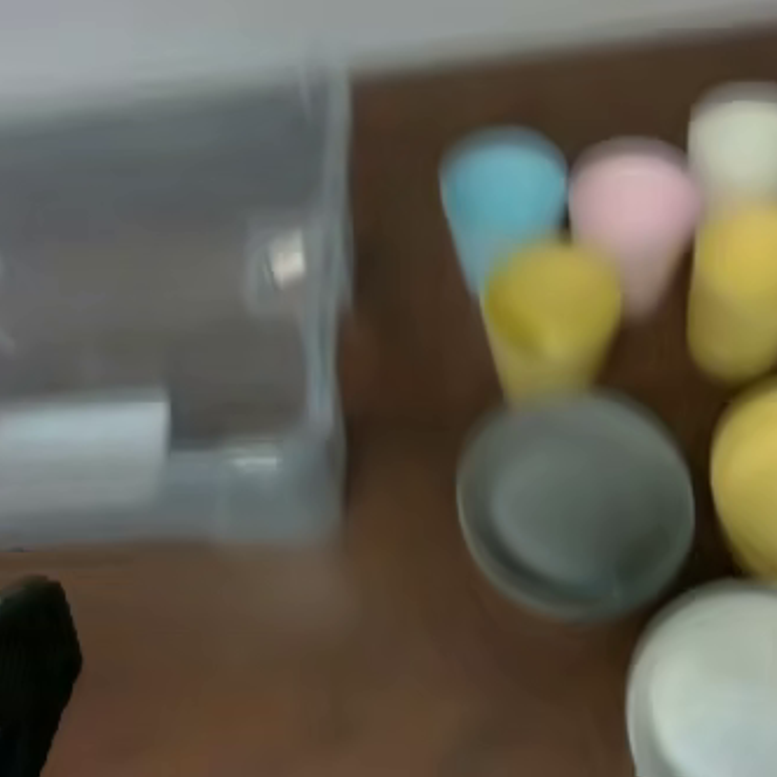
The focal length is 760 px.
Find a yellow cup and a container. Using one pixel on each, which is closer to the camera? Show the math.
Yellow cup: pixel (551, 303), depth: about 44.0 cm
Container: pixel (15, 305), depth: about 55.4 cm
Compare the depths: 44.0 < 55.4
Answer: yellow cup
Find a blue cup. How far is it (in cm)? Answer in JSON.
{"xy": [504, 174], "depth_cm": 48.2}
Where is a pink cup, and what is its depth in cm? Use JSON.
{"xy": [633, 190], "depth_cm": 47.0}
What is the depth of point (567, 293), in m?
0.436
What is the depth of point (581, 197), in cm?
46.1
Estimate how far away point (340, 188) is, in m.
0.412
